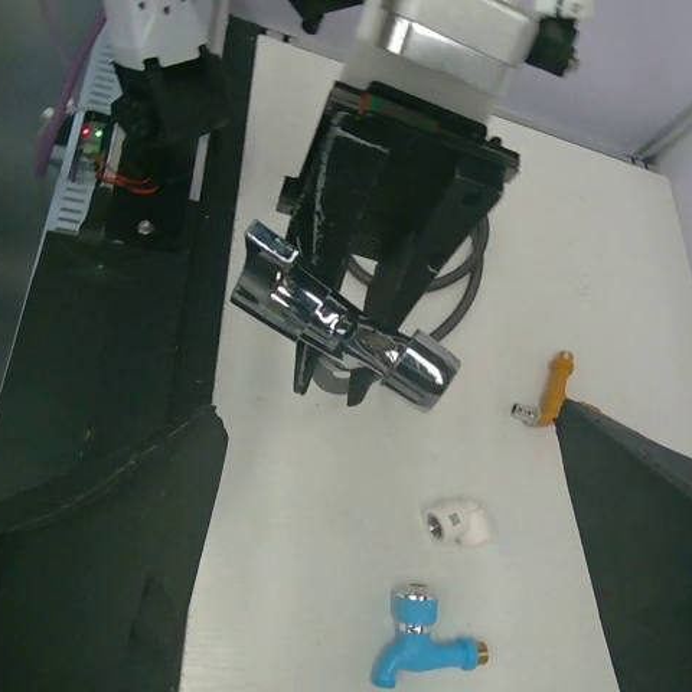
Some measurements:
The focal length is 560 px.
Q1. From the camera's view, which side of the white elbow fitting seen at 460,522, left or right, is nearer to the gripper?
A1. left

Q2. Does a band rising from the image's bottom edge touch the white elbow fitting seen at 460,522 before it touches the blue faucet seen at 413,652?
A2. no

Q3. Sideways bump of the white elbow fitting seen at 460,522 with the gripper: trailing edge is left or right, camera view?
A3. left

